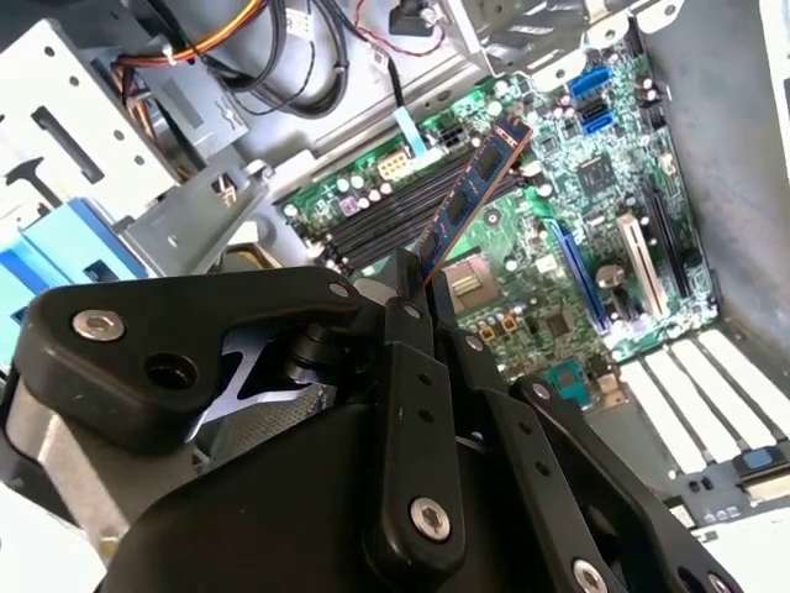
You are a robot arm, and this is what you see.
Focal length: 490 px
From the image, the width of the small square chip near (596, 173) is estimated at 22 mm.
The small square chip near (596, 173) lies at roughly 320 mm from the camera.
